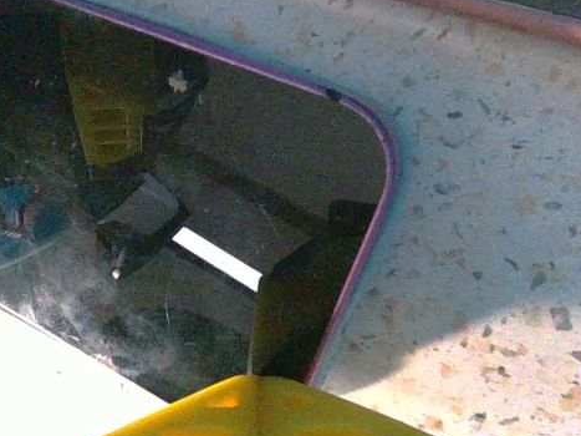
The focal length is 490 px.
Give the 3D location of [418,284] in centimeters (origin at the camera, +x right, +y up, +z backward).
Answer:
(2.4, -1.3, -9.4)

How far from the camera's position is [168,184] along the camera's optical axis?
0.325 feet

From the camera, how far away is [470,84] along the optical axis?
0.278ft

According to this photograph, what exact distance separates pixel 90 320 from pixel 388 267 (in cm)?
7.0

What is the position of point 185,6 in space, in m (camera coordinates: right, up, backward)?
(-0.020, 0.041, -0.093)

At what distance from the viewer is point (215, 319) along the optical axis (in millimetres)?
103

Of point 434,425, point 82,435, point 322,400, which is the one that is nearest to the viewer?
point 322,400

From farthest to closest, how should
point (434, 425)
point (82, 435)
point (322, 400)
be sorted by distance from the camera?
point (82, 435), point (434, 425), point (322, 400)

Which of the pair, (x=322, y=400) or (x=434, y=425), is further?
(x=434, y=425)

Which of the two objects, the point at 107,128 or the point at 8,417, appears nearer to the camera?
the point at 107,128

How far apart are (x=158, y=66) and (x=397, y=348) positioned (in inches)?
2.85

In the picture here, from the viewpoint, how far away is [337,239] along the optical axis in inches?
3.65

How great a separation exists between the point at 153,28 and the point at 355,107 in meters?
0.042

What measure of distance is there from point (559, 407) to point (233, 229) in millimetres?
70

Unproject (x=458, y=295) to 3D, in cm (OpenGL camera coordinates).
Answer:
(3.1, -1.4, -9.3)

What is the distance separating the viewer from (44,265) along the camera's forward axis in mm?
111

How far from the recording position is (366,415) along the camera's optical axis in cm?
7.4

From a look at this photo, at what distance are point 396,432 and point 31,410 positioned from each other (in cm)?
10.4

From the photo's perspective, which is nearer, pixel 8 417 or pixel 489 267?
pixel 489 267

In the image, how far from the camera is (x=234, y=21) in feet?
0.300

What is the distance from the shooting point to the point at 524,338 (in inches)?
3.61

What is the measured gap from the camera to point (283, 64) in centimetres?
9.1
